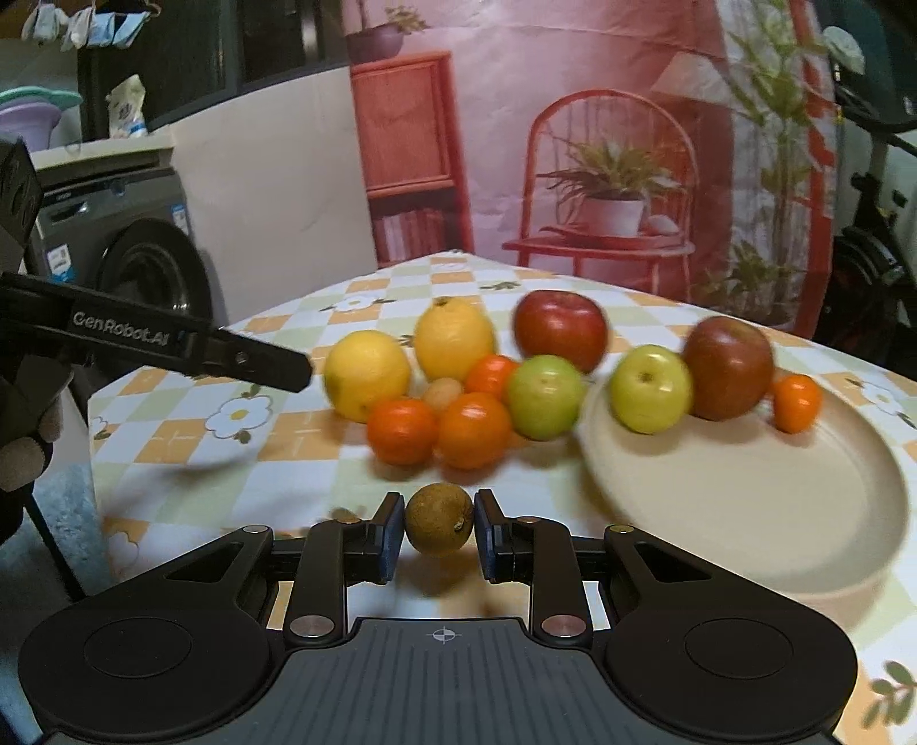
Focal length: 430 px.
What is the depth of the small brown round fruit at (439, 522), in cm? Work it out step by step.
Physical span: about 2.4 cm
Edges: (438, 482), (440, 556)
Span in the image = sqrt((440 - 438)^2 + (556 - 482)^2) = 74 px
Depth = focal length * physical span / span in the image = 430 * 2.4 / 74 = 13.9 cm
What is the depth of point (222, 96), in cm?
97.4
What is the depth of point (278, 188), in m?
1.079
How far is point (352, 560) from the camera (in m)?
0.094
